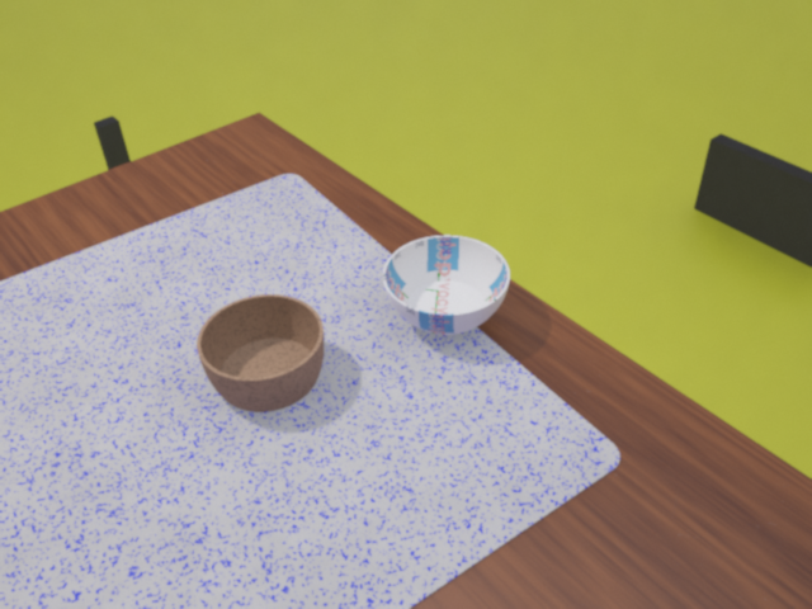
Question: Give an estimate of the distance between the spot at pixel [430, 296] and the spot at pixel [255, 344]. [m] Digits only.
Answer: 0.156

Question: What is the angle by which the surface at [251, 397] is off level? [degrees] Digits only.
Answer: 81

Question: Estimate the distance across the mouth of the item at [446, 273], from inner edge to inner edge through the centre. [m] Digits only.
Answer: 0.102

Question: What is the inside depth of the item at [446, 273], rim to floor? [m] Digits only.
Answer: 0.037

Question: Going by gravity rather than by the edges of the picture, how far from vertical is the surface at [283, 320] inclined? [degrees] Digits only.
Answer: 10

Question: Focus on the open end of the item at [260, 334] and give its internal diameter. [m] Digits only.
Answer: 0.092

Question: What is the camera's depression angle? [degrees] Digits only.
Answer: 41

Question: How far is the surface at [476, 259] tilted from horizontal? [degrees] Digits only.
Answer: 69

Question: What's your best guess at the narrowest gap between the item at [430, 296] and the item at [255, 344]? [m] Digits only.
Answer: 0.060

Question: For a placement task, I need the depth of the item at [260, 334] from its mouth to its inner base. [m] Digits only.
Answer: 0.041

